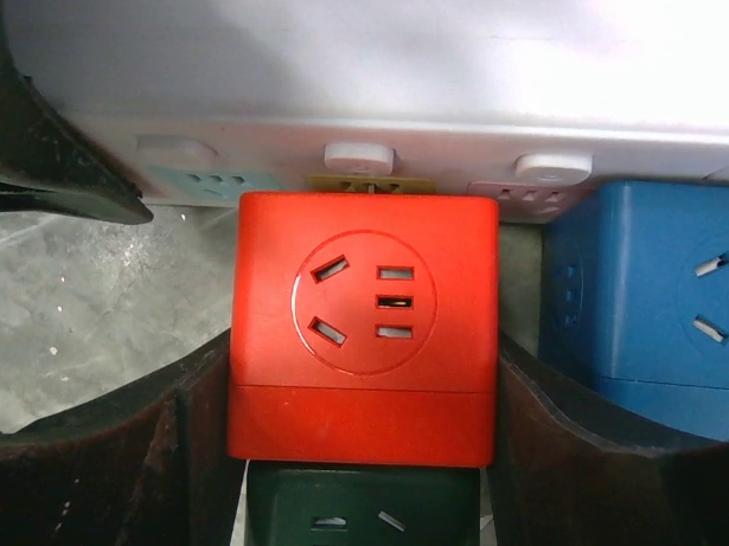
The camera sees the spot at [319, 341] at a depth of 11.1 cm.
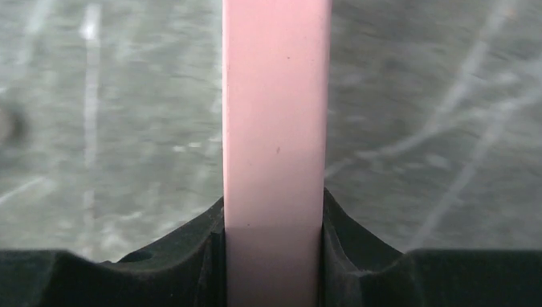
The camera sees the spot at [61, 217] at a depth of 25.3 cm.
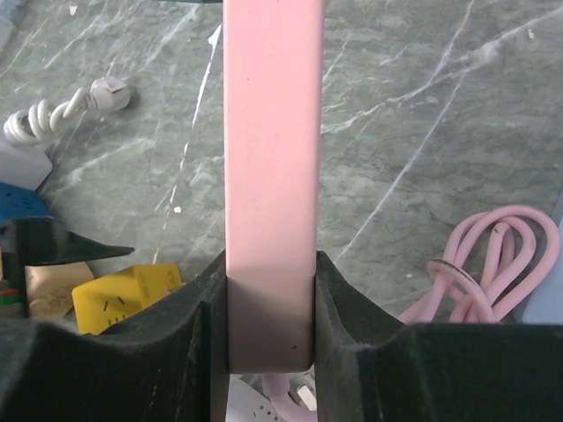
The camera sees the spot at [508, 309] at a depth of 23.3 cm.
